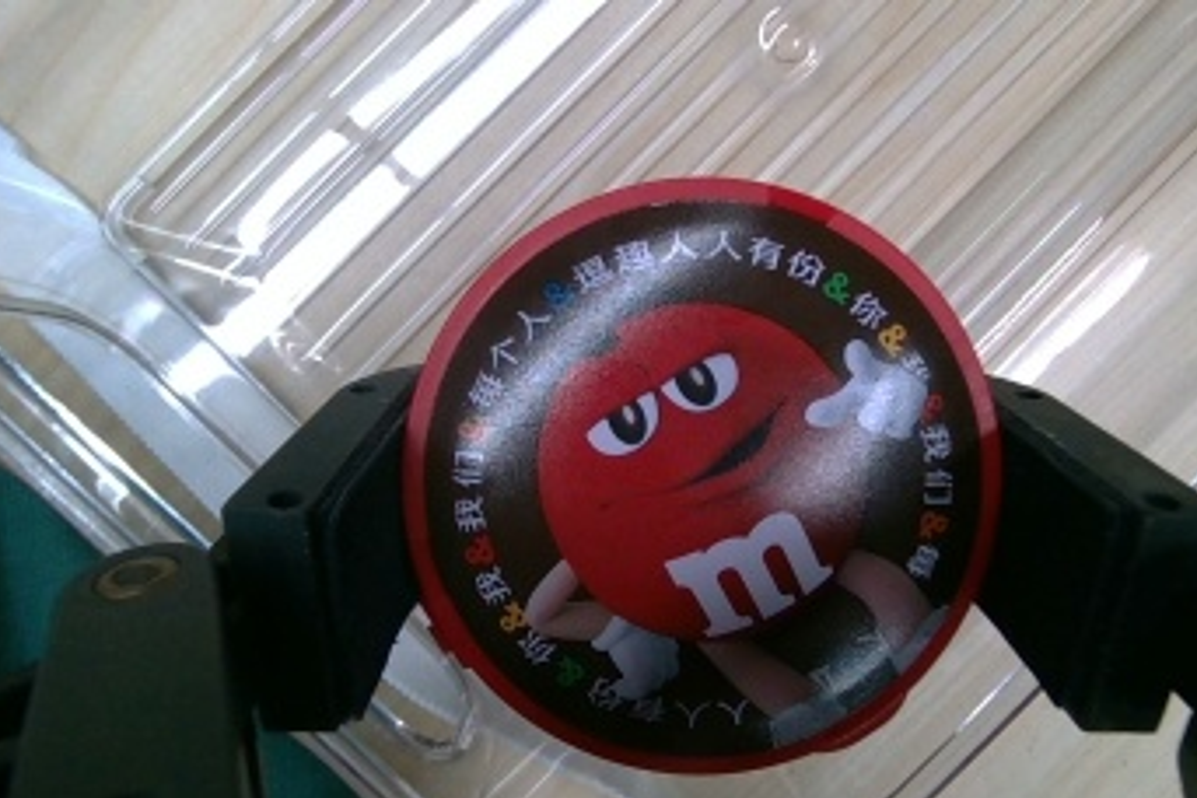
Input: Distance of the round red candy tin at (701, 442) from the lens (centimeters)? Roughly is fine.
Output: 8
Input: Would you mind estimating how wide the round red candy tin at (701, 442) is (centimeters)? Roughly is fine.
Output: 6
